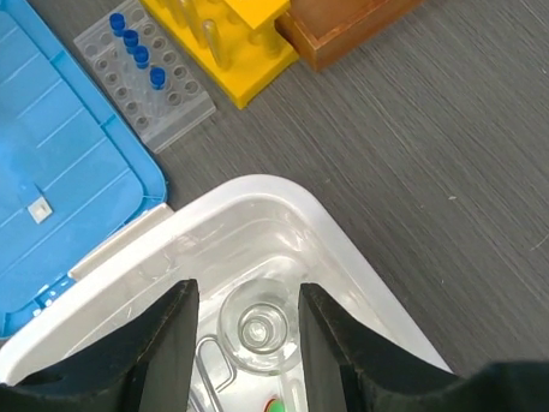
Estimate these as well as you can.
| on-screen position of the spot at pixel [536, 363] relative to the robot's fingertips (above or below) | Below. |
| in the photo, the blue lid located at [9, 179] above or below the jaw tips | Above. |
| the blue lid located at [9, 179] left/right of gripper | Left. |
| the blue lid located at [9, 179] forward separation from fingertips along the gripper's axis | 10.5 in. |
